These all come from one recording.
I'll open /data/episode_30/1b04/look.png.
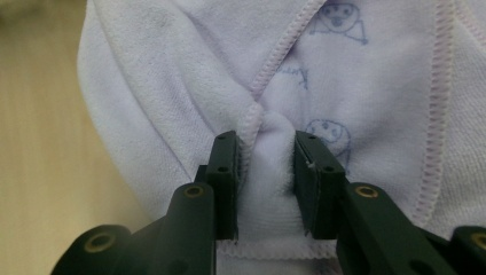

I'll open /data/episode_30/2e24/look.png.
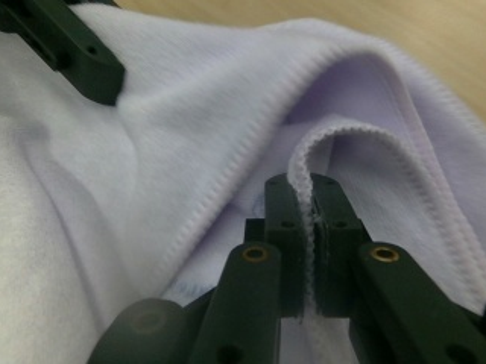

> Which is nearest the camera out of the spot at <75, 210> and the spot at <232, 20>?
The spot at <75, 210>
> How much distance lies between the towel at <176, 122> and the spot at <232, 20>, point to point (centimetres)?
14.6 centimeters
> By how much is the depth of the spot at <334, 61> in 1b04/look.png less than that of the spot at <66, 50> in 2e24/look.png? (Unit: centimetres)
2.3 centimeters
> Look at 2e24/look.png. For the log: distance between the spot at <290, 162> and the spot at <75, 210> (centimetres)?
9.2 centimeters
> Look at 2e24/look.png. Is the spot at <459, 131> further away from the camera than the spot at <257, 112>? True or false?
True
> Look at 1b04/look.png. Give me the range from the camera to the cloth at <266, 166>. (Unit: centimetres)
9.5 centimeters
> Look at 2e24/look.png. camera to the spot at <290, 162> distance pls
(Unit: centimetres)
10.4 centimeters
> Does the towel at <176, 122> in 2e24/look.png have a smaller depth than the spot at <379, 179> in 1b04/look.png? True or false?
False
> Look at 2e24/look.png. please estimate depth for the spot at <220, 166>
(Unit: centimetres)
10.8 centimeters
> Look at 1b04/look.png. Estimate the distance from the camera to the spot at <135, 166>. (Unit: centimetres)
11.6 centimeters
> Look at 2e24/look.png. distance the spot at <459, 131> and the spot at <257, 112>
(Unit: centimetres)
8.3 centimeters
